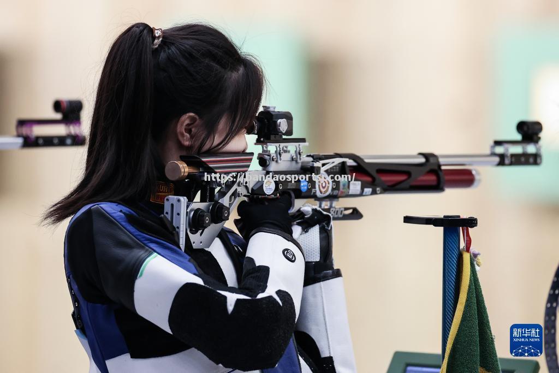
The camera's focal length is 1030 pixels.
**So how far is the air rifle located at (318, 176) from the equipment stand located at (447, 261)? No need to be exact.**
Approximately 0.4 metres

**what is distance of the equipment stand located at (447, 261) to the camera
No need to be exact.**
Approximately 1.6 metres

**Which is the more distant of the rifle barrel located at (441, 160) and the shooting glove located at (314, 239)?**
The rifle barrel

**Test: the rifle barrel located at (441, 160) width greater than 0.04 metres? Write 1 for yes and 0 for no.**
0

